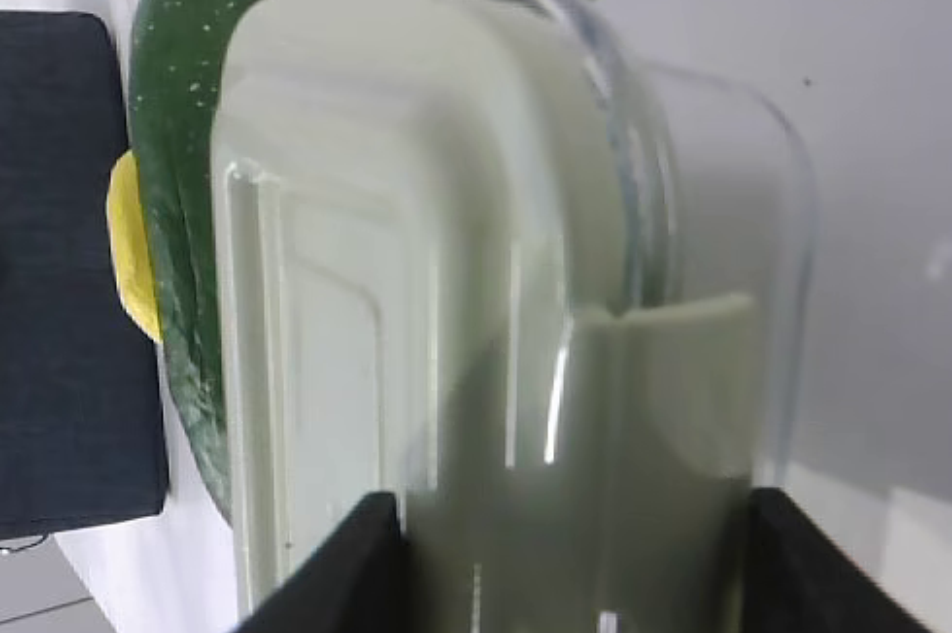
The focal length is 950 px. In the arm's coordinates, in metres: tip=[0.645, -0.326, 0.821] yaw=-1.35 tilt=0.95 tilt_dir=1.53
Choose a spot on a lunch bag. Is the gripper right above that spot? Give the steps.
Lunch bag: at (41, 274)
Where the gripper would land: (570, 555)
Offset right in the image ≈ -0.373 m
Offset up in the image ≈ -0.003 m
Image right, in the arm's axes = (cos(yaw), sin(yaw)) = (cos(-1.35), sin(-1.35)) = (0.219, -0.976)
Image up, in the arm's axes = (-sin(yaw), cos(yaw)) = (0.976, 0.219)
Move = offset right · image right + offset up · image up = -0.373 · (0.219, -0.976) + (-0.003) · (0.976, 0.219) = (-0.085, 0.363) m
Target = tip + move = (0.645, -0.326) + (-0.085, 0.363) = (0.560, 0.037) m
Distance to move = √((-0.085)² + 0.363²) = 0.373 m
Lined up (within 0.02 m)? 0.373 ≥ 0.02, so no
